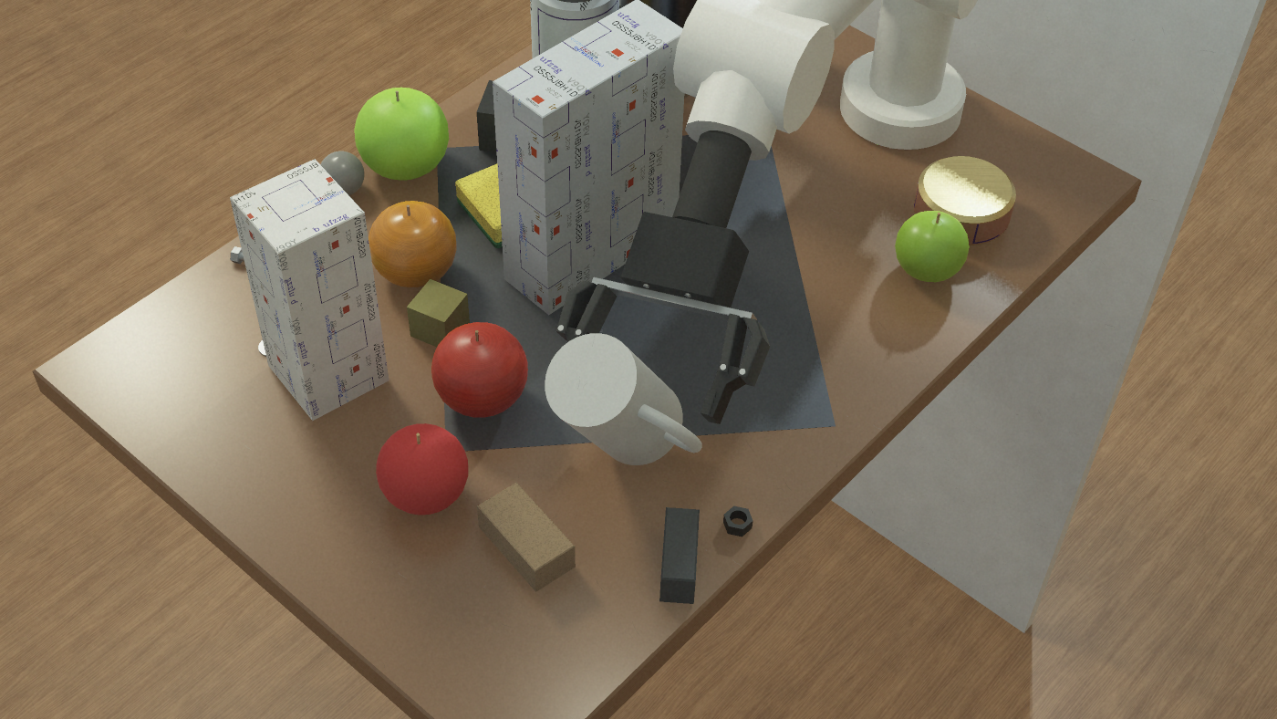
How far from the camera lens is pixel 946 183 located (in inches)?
56.33

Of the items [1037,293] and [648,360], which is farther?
[1037,293]

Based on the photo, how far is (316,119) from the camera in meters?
2.890

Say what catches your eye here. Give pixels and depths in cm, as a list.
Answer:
- can (968, 195): 142.1 cm
- mug (616, 401): 114.7 cm

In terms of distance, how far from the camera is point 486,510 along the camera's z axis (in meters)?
1.200

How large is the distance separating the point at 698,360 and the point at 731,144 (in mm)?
198

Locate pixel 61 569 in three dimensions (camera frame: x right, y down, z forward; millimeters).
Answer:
(-796, 290, 2263)

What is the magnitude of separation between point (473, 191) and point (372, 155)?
0.307 feet

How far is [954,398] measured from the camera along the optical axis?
2042 mm

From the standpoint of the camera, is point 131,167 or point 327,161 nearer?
point 327,161

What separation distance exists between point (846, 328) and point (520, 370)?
28.4cm

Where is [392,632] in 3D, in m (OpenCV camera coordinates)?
(-0.174, 0.194, 1.163)

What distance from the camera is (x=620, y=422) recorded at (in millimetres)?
1157

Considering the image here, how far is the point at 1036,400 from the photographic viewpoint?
193.9 cm

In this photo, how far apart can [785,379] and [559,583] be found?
0.870ft

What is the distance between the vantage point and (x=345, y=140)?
285.4cm

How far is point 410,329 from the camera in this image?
1.342 meters

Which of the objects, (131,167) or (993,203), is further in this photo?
(131,167)
